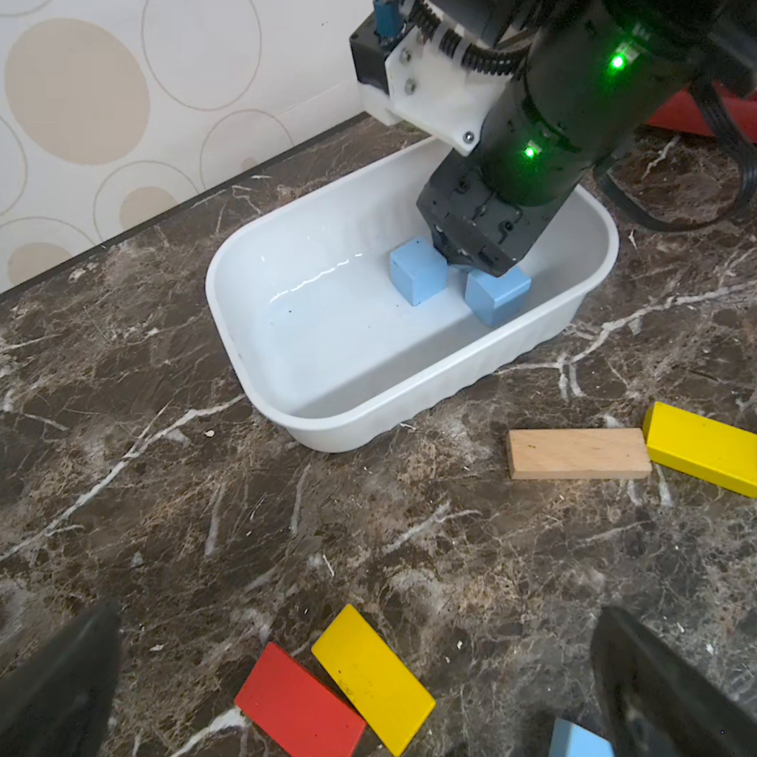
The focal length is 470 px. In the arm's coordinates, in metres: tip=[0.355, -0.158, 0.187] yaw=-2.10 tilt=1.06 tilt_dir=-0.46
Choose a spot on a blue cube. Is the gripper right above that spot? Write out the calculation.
Blue cube: pixel (415, 262)
Going straight down, the gripper lands at: (403, 668)
Gap right in the picture ≈ 0.024 m
Gap up in the picture ≈ 0.233 m
Picture right, in the arm's axes = (cos(yaw), sin(yaw)) = (cos(-2.10), sin(-2.10)) = (-0.505, -0.863)
Picture up, in the arm's axes = (-sin(yaw), cos(yaw)) = (0.863, -0.505)
Move = gap right × picture right + gap up × picture up = 0.024 × (-0.505, -0.863) + 0.233 × (0.863, -0.505) = (0.189, -0.138) m
Target = tip + move = (0.355, -0.158) + (0.189, -0.138) = (0.544, -0.296) m
Length of the move = √(0.189² + (-0.138)²) = 0.234 m
Lined up (within 0.02 m)? 0.234 ≥ 0.02, so no
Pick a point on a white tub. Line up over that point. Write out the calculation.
White tub: pixel (345, 358)
Going straight down, the gripper lands at: (403, 668)
Gap right in the picture ≈ -0.032 m
Gap up in the picture ≈ 0.177 m
Picture right, in the arm's axes = (cos(yaw), sin(yaw)) = (cos(-2.10), sin(-2.10)) = (-0.505, -0.863)
Picture up, in the arm's axes = (-sin(yaw), cos(yaw)) = (0.863, -0.505)
Move = gap right × picture right + gap up × picture up = -0.032 × (-0.505, -0.863) + 0.177 × (0.863, -0.505) = (0.169, -0.062) m
Target = tip + move = (0.355, -0.158) + (0.169, -0.062) = (0.524, -0.220) m
Length of the move = √(0.169² + (-0.062)²) = 0.180 m
Already lined up (within 0.02 m)? 0.180 ≥ 0.02, so no
